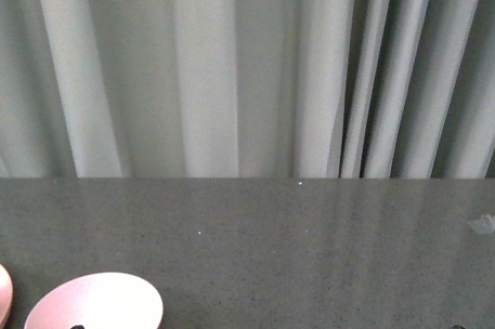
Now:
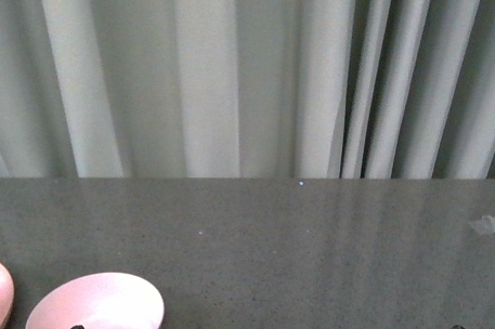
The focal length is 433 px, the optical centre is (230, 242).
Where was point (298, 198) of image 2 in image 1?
[297, 198]
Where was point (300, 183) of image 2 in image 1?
[299, 183]
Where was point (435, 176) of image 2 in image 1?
[434, 176]
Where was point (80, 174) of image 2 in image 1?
[79, 174]
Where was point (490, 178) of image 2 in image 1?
[488, 177]
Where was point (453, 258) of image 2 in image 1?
[452, 257]
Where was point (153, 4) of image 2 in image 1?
[151, 4]
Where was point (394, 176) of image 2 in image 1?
[394, 176]
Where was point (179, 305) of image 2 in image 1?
[178, 305]
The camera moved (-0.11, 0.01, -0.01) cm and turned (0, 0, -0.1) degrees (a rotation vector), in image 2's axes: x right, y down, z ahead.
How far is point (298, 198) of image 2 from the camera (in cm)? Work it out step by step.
Same point in image 1: (297, 198)
Lens distortion: small
Without the rotation = (297, 198) rotated by (0, 0, 0.1) degrees = (297, 198)
Parallax in x = 297 - 298 = -1 px, too small to triangulate
Estimated depth ≈ 67.0 cm
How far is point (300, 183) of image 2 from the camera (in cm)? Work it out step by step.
Same point in image 1: (299, 183)
Lens distortion: small
Without the rotation = (299, 183) rotated by (0, 0, 0.1) degrees = (299, 183)
Parallax in x = 299 - 300 = -1 px, too small to triangulate
Estimated depth ≈ 71.7 cm
